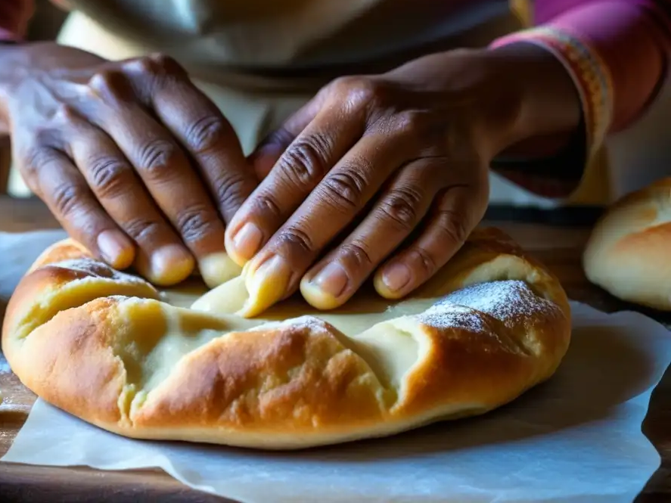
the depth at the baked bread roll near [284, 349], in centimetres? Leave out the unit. 55.9
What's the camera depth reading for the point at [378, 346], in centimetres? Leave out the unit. 58.4
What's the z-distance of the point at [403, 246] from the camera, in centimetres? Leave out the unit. 65.2
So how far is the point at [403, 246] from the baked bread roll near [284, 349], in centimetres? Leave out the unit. 12.0
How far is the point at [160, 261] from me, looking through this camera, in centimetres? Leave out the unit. 65.6
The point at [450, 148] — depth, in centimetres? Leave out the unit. 68.1
